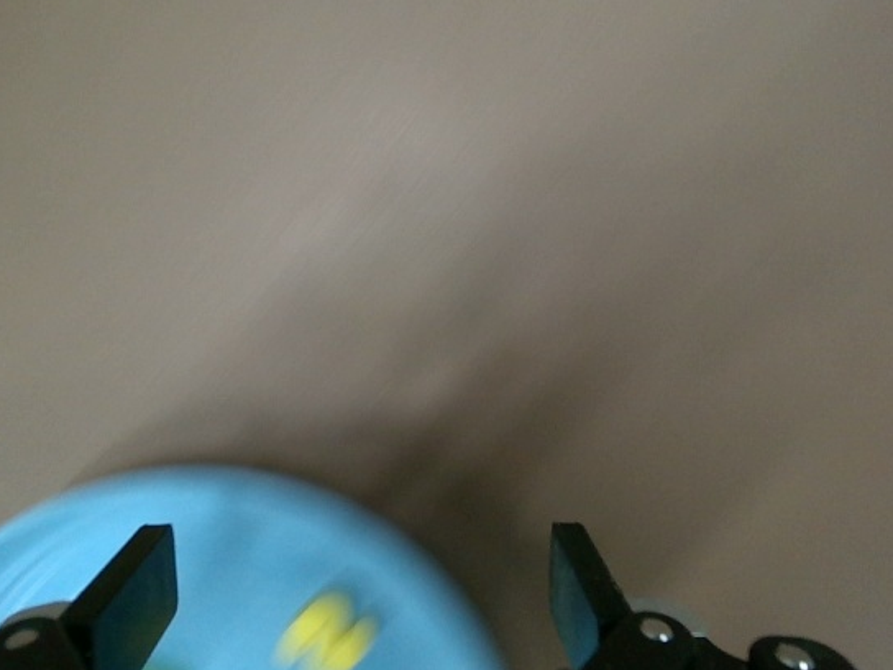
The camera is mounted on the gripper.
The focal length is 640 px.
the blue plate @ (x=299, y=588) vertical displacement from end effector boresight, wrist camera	3.4 cm down
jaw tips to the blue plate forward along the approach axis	3.4 cm
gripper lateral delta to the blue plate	2.3 cm to the left
